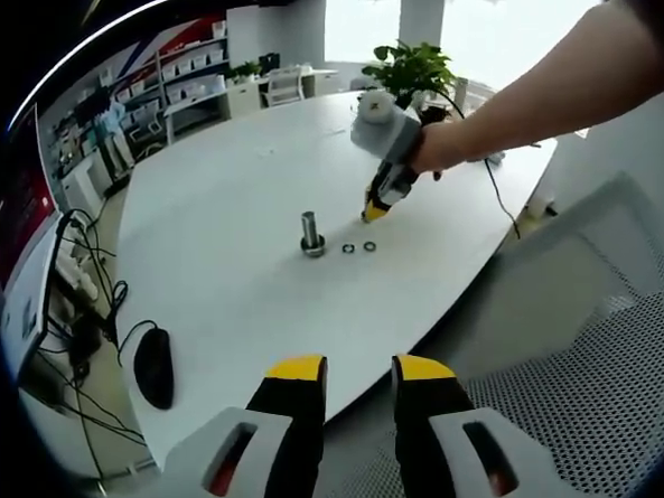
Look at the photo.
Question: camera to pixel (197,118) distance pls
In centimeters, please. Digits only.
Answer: 386.8

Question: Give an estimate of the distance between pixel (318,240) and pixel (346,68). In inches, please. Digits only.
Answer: 158.4

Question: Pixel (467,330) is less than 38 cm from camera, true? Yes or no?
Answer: yes

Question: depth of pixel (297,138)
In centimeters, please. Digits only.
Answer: 69.1

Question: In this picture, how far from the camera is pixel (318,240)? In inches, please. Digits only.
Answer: 13.5

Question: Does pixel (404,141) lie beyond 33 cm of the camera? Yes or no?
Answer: no

